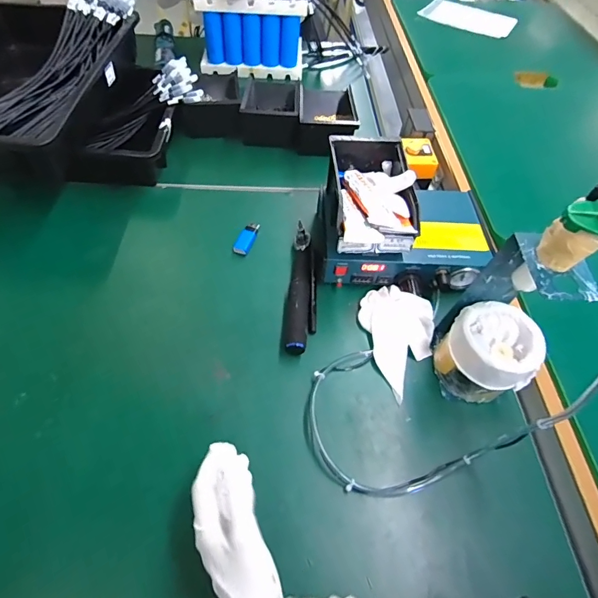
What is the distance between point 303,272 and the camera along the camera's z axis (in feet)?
1.892

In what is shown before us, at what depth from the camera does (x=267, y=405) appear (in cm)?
49.1

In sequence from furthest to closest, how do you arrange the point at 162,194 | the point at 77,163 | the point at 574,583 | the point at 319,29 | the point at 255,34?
the point at 319,29
the point at 255,34
the point at 162,194
the point at 77,163
the point at 574,583

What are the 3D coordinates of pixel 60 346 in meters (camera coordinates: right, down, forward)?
(-0.300, 0.059, 0.502)

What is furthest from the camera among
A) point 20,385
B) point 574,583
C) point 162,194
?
point 162,194

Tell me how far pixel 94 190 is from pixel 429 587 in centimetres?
69.2

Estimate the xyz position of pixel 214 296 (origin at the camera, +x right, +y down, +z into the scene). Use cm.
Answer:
(-12.1, -0.5, 57.3)

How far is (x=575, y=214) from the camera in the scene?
312 mm

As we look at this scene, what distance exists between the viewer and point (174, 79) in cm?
67.7

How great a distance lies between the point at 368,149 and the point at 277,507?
0.471m

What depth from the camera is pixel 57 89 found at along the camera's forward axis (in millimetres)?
655

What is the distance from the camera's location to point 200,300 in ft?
1.859

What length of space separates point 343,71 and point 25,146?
76.7 centimetres

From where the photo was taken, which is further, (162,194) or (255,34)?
(255,34)

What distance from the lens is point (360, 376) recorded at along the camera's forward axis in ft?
1.681

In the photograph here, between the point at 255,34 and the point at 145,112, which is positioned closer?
the point at 145,112

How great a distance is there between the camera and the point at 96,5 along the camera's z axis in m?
0.695

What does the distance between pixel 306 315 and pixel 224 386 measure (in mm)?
135

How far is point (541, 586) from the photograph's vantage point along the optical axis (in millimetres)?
410

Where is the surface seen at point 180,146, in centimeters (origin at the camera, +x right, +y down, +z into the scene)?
(-23.1, -29.8, 75.9)

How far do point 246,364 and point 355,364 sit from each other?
0.135 m

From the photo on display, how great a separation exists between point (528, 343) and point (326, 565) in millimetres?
308

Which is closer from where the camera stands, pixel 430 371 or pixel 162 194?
pixel 430 371
